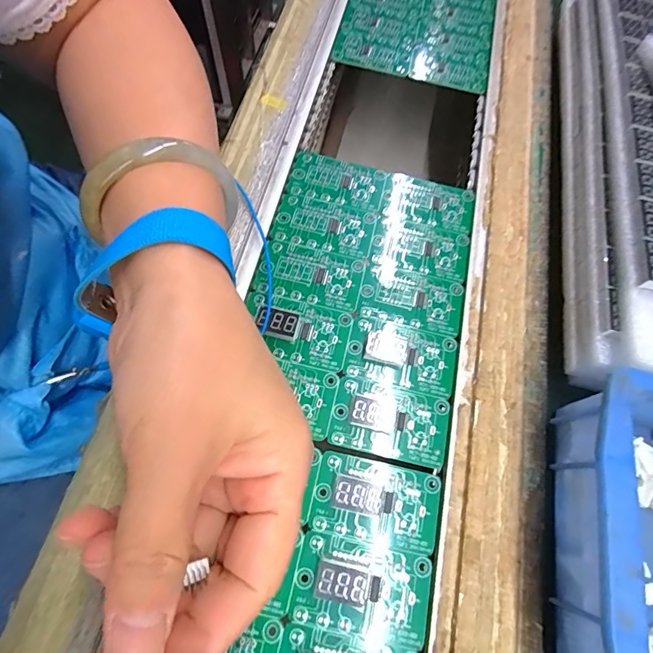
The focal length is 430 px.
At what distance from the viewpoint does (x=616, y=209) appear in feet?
0.69

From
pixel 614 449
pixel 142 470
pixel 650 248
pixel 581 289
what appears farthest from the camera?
pixel 581 289

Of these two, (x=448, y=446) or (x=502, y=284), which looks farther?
(x=502, y=284)

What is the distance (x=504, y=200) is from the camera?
0.27 metres

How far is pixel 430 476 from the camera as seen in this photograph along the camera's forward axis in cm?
22.1

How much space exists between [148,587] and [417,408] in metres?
0.15

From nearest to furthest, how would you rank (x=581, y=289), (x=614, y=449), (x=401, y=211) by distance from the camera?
(x=614, y=449), (x=581, y=289), (x=401, y=211)

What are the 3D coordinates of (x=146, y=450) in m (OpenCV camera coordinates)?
(-0.051, 0.035, 0.127)

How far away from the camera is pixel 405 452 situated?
0.740 ft

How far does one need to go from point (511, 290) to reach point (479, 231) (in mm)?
48

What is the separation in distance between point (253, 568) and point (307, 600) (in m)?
0.08

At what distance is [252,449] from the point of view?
0.14 m

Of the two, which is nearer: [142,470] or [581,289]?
[142,470]

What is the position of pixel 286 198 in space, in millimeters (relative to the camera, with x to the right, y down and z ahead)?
(-26, -86, 280)

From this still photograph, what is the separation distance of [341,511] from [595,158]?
0.24 metres

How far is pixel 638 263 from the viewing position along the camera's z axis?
0.622ft

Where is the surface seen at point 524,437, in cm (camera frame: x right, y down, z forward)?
(10.3, 5.7, 21.9)

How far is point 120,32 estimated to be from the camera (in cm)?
21.7

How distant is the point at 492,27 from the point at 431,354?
31.7cm

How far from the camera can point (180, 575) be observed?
0.417 feet

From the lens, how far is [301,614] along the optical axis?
20.0 centimetres

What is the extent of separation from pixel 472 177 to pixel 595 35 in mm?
126

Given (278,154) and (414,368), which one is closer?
(414,368)
